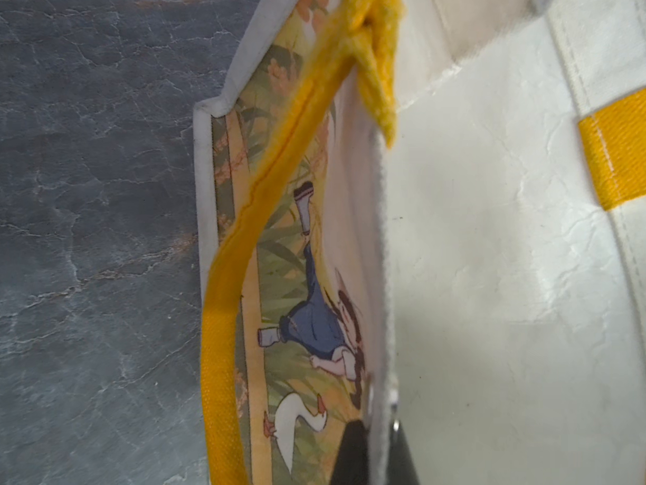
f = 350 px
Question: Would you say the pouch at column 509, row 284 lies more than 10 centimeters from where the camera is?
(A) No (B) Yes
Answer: (B)

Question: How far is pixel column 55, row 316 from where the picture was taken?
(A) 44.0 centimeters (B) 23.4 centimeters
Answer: (B)

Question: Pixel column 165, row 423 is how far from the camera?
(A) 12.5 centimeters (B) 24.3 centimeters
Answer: (B)

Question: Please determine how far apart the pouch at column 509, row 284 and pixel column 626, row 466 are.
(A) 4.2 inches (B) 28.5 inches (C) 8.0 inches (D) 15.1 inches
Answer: (A)

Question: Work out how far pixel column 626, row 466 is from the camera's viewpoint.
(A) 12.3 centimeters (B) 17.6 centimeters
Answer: (B)

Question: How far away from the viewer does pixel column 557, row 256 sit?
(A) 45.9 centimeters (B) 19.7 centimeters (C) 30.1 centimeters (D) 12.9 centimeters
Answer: (B)

